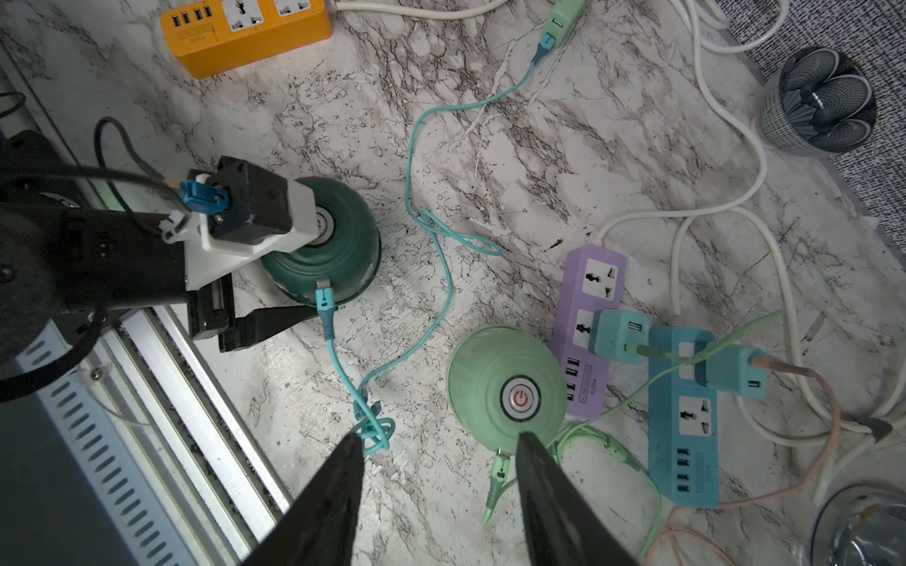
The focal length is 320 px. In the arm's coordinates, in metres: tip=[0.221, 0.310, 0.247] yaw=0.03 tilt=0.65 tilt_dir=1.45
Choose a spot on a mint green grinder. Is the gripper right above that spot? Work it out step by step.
Mint green grinder: at (490, 363)
Where the gripper would land: (416, 371)
Error right in the image ≈ 0.046 m
Error up in the image ≈ 0.016 m
Image right, in the arm's axes = (cos(yaw), sin(yaw)) = (cos(0.03), sin(0.03)) = (1.000, 0.030)
Image up, in the arm's axes = (-sin(yaw), cos(yaw)) = (-0.030, 1.000)
Move = error right × image right + error up × image up = 0.046 × (1.000, 0.030) + 0.016 × (-0.030, 1.000) = (0.046, 0.017) m
Goal = tip + move = (0.221, 0.310) + (0.046, 0.017) = (0.267, 0.327) m
Distance to move = √(0.046² + 0.017²) = 0.049 m
Lined up (within 0.02 m)? 0.049 ≥ 0.02, so no
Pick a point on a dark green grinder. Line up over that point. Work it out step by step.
Dark green grinder: at (352, 235)
Where the gripper would land: (416, 371)
Error right in the image ≈ -0.052 m
Error up in the image ≈ 0.099 m
Image right, in the arm's axes = (cos(yaw), sin(yaw)) = (cos(0.03), sin(0.03)) = (1.000, 0.030)
Image up, in the arm's axes = (-sin(yaw), cos(yaw)) = (-0.030, 1.000)
Move = error right × image right + error up × image up = -0.052 × (1.000, 0.030) + 0.099 × (-0.030, 1.000) = (-0.055, 0.097) m
Goal = tip + move = (0.221, 0.310) + (-0.055, 0.097) = (0.166, 0.407) m
Distance to move = √((-0.055)² + 0.097²) = 0.112 m
Already lined up (within 0.02 m)? 0.112 ≥ 0.02, so no
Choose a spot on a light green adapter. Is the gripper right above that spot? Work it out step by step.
Light green adapter: at (563, 20)
Where the gripper would land: (416, 371)
Error right in the image ≈ 0.156 m
Error up in the image ≈ 0.359 m
Image right, in the arm's axes = (cos(yaw), sin(yaw)) = (cos(0.03), sin(0.03)) = (1.000, 0.030)
Image up, in the arm's axes = (-sin(yaw), cos(yaw)) = (-0.030, 1.000)
Move = error right × image right + error up × image up = 0.156 × (1.000, 0.030) + 0.359 × (-0.030, 1.000) = (0.145, 0.364) m
Goal = tip + move = (0.221, 0.310) + (0.145, 0.364) = (0.366, 0.674) m
Distance to move = √(0.145² + 0.364²) = 0.392 m
Lined up (within 0.02 m)? 0.392 ≥ 0.02, so no
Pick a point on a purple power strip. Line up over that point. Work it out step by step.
Purple power strip: at (589, 303)
Where the gripper would land: (416, 371)
Error right in the image ≈ 0.171 m
Error up in the image ≈ 0.064 m
Image right, in the arm's axes = (cos(yaw), sin(yaw)) = (cos(0.03), sin(0.03)) = (1.000, 0.030)
Image up, in the arm's axes = (-sin(yaw), cos(yaw)) = (-0.030, 1.000)
Move = error right × image right + error up × image up = 0.171 × (1.000, 0.030) + 0.064 × (-0.030, 1.000) = (0.169, 0.069) m
Goal = tip + move = (0.221, 0.310) + (0.169, 0.069) = (0.390, 0.379) m
Distance to move = √(0.169² + 0.069²) = 0.183 m
Already lined up (within 0.02 m)? 0.183 ≥ 0.02, so no
